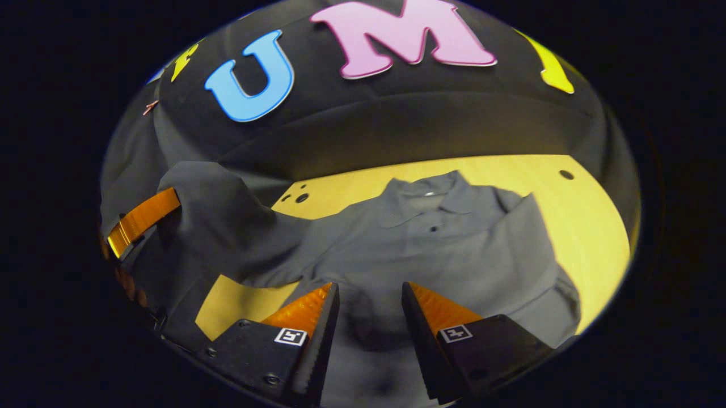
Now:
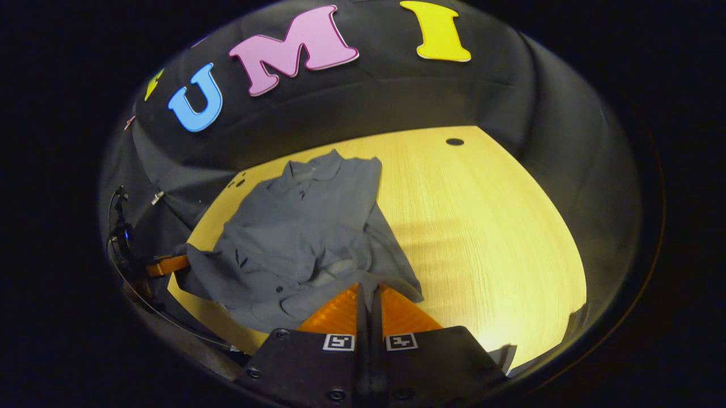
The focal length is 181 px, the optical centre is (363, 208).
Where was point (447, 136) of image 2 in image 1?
[558, 167]
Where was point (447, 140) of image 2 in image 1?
[559, 172]
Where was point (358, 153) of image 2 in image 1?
[481, 179]
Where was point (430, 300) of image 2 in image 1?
out of view
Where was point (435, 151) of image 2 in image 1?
[557, 184]
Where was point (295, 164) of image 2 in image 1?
[401, 183]
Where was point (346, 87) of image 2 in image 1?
[475, 94]
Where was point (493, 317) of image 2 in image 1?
out of view
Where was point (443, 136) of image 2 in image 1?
[554, 167]
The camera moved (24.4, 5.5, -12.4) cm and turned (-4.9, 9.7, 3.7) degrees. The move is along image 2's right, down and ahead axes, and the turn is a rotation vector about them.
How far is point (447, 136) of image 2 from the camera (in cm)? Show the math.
Match in image 1: (558, 167)
Lens distortion: too large to triangulate
Estimated depth ≈ 48.7 cm
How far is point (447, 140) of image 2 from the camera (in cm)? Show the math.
Match in image 1: (559, 172)
Lens distortion: too large to triangulate
Estimated depth ≈ 47.0 cm
